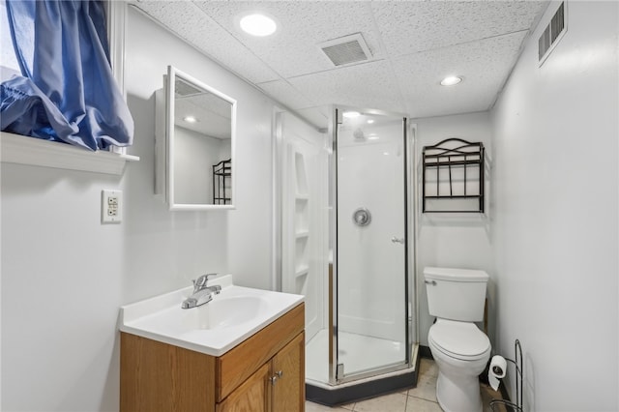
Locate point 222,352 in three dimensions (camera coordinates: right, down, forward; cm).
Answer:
(-30, 50, 100)

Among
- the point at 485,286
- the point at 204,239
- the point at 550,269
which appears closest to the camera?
the point at 550,269

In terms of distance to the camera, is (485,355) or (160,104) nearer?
(160,104)

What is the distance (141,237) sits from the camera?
1271 mm

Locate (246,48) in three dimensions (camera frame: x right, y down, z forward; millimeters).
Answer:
(-338, -839, 1559)

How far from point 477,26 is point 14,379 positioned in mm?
2224

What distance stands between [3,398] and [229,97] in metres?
1.56

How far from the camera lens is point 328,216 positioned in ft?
7.11

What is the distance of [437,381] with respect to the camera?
7.01 ft

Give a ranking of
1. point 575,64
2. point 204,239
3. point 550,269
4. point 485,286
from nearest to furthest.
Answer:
point 575,64 < point 550,269 < point 204,239 < point 485,286

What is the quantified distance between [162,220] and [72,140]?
0.51m

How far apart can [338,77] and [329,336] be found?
70.6 inches

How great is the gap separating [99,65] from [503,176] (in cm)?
233

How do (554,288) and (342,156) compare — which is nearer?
(554,288)

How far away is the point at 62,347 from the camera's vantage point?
100cm

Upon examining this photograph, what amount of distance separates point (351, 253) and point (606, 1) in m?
2.07

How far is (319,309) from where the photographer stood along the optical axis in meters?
2.78

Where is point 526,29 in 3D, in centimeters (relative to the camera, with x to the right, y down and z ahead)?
(103, -84, 138)

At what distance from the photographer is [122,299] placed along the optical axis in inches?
47.1

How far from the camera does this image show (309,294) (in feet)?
8.98

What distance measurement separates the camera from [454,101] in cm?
230

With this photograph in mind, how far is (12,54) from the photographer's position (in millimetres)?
943
